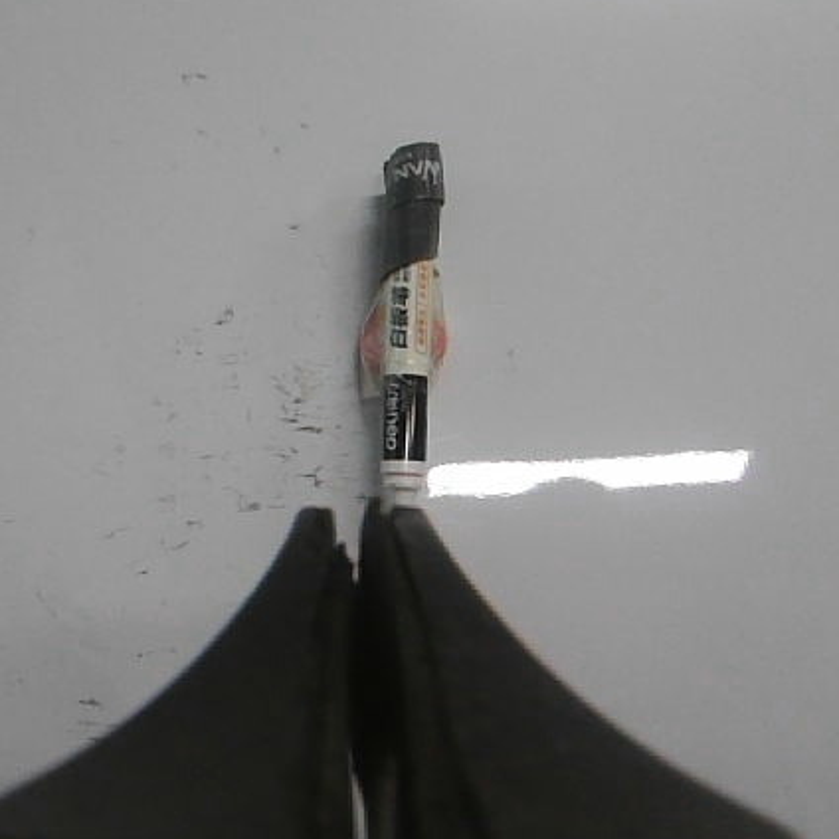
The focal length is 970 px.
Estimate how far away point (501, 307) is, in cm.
34.6
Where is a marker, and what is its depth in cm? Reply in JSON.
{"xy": [406, 335], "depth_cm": 31.8}
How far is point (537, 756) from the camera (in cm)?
6.8
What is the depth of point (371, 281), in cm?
34.8
